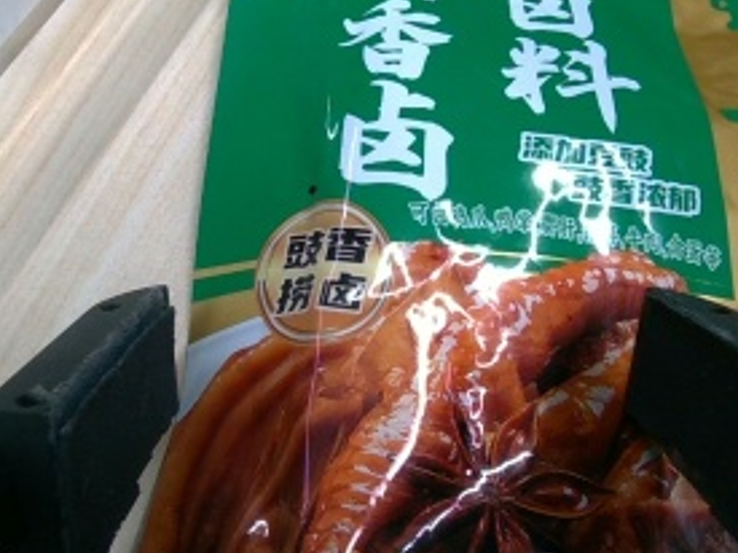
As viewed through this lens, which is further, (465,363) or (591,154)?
(591,154)

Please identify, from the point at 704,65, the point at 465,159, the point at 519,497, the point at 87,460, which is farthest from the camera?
the point at 704,65

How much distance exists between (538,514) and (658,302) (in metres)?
0.036

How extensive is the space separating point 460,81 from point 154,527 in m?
0.101

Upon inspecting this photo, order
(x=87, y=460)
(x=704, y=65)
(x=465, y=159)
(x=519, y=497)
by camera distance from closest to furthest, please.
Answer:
(x=87, y=460) → (x=519, y=497) → (x=465, y=159) → (x=704, y=65)

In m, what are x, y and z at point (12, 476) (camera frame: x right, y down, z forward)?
(-0.038, 0.021, 0.060)

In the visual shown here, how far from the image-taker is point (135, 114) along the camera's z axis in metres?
0.124

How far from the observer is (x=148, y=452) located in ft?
0.271

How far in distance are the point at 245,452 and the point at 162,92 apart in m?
0.081

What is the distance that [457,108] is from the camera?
4.67 inches

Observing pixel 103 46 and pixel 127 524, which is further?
pixel 103 46

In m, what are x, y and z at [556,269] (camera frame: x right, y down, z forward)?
(0.033, -0.001, 0.105)

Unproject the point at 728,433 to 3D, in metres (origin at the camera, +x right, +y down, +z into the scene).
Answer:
(0.045, 0.020, 0.074)

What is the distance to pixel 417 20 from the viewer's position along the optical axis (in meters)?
0.131

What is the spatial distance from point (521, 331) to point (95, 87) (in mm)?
103

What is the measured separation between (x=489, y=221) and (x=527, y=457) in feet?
0.137

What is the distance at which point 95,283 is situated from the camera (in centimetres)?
10.8

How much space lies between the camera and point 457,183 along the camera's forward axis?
0.362ft

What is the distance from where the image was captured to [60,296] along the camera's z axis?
0.350 feet

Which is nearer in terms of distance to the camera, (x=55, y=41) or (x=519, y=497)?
(x=519, y=497)

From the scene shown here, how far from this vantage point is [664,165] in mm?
118

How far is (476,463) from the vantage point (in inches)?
3.57
